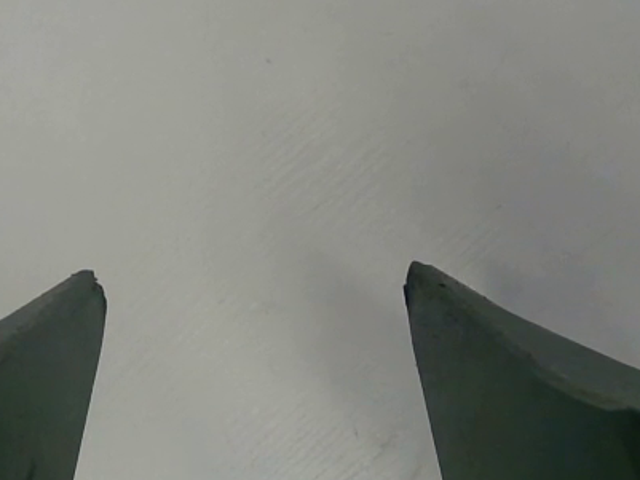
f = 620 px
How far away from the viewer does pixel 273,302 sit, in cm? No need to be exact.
29 cm from the camera.
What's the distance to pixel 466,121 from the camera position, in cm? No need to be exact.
The depth is 27 cm.
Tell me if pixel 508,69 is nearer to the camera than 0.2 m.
Nope.
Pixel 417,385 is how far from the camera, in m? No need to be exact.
Somewhere near 0.27 m.
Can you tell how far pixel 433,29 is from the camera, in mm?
280 mm.
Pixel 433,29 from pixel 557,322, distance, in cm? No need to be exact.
I get 14 cm.
